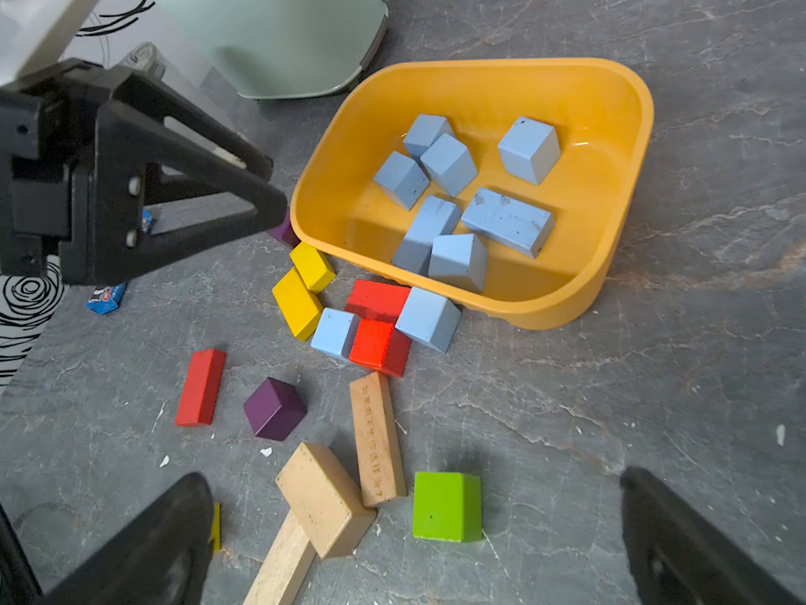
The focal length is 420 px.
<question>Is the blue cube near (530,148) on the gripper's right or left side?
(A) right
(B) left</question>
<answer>A</answer>
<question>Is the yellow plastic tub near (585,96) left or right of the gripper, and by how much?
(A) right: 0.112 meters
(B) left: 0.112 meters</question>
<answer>A</answer>
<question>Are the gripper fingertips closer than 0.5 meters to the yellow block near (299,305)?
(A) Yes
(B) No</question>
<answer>A</answer>
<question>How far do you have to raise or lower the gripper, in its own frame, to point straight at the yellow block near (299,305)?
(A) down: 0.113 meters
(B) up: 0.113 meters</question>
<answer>A</answer>
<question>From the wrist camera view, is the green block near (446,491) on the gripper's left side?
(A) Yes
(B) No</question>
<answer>B</answer>
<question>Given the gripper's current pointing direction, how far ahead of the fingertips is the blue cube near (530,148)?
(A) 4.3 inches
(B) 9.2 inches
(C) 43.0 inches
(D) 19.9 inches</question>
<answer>B</answer>
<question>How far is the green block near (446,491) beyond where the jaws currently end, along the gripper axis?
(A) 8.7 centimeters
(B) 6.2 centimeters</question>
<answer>A</answer>
